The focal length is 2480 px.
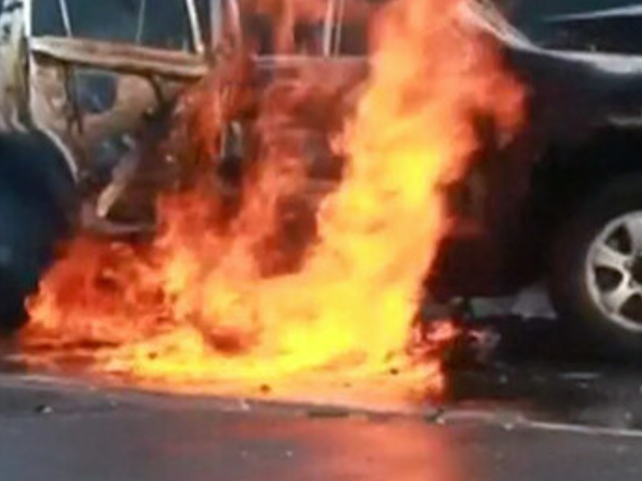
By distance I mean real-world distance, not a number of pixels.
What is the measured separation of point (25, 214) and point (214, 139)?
1.01 metres

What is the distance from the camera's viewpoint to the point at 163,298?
1195cm

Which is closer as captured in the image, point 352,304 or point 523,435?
point 523,435

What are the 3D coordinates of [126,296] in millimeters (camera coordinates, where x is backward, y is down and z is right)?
(-12128, 274, -951)

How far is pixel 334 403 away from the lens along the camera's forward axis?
10114 millimetres

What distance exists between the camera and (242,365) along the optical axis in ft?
36.6

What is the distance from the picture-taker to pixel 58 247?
12029 mm

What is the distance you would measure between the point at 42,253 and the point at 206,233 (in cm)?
85

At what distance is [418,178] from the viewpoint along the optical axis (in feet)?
37.7

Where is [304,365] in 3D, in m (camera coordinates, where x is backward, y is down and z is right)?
(-11.14, 0.56, -0.08)

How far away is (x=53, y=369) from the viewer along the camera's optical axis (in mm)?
11100

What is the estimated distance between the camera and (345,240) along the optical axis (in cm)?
1156

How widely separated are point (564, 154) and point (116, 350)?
229 centimetres

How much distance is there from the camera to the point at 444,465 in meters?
8.74

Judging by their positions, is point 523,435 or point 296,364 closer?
point 523,435

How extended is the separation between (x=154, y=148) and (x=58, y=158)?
1.52ft

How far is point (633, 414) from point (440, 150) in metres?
1.94

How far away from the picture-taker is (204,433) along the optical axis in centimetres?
936

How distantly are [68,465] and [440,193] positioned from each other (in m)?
3.42

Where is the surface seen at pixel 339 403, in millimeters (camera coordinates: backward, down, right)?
(-10121, 663, 76)
